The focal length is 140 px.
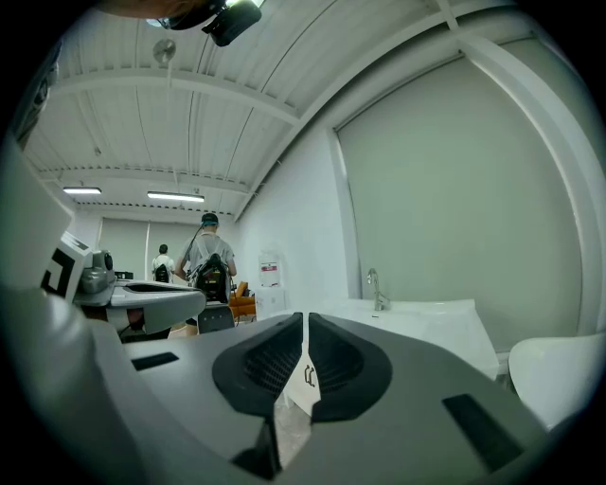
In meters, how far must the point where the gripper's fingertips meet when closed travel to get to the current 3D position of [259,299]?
1.774

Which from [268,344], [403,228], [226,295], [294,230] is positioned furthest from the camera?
[294,230]

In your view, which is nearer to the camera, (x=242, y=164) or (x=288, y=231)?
(x=288, y=231)

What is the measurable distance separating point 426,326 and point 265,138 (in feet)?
8.573

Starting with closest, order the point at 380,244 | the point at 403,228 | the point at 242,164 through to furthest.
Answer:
the point at 403,228 → the point at 380,244 → the point at 242,164

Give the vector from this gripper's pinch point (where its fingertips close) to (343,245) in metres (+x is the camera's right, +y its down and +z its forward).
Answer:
(0.287, -0.036, 0.958)

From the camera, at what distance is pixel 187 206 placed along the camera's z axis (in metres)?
3.507

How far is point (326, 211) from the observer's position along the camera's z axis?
4.065 ft

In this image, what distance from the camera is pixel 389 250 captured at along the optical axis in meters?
0.925

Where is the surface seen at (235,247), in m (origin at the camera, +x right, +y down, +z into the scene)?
(-2.309, 0.133, 4.370)

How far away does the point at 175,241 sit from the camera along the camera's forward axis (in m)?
3.478

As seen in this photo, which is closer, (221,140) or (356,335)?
(356,335)

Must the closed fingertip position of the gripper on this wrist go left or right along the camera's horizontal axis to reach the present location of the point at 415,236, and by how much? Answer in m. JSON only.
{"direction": "right", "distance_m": 0.706}

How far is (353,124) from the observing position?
1.219 meters

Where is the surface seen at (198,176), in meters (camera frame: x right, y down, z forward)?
(-2.165, -1.345, 2.318)

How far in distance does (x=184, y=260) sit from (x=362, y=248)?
1.640 meters

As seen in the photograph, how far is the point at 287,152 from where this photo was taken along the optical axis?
1.991m

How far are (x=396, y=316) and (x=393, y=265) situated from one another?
377mm

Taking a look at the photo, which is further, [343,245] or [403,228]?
[343,245]

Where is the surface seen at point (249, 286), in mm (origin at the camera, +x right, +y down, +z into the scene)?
(-1342, 1015, 3176)

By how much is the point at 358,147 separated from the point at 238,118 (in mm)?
1564

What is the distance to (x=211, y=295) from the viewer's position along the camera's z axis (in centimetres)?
108.9

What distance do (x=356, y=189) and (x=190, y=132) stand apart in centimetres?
236.0

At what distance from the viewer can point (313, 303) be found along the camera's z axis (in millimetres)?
1284

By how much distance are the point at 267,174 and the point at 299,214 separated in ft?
5.258

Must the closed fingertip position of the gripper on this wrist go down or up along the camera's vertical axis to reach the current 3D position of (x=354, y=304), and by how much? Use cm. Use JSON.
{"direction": "down", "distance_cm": 36.4}

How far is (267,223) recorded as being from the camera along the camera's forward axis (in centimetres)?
237.2
